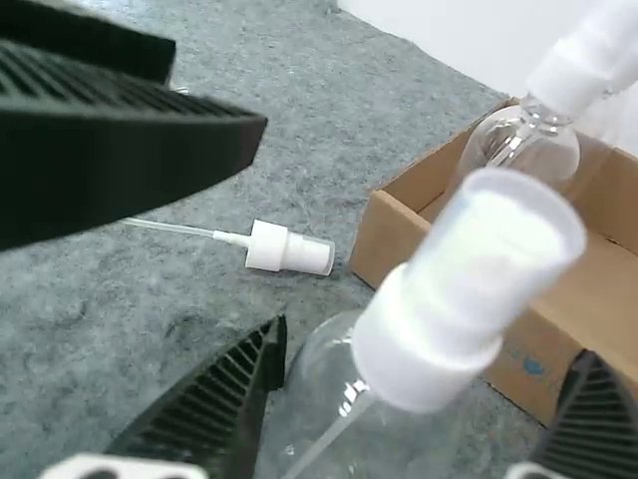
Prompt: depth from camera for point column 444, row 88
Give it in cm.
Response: around 40.7 centimetres

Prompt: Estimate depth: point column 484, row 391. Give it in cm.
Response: around 20.0 centimetres

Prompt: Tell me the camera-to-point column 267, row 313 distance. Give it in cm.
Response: around 20.7 centimetres

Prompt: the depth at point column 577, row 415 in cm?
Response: around 8.7 centimetres

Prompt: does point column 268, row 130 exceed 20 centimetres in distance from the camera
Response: yes

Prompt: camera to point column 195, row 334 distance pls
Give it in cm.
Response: around 19.3 centimetres

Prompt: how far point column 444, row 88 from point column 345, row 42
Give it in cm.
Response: around 10.8 centimetres

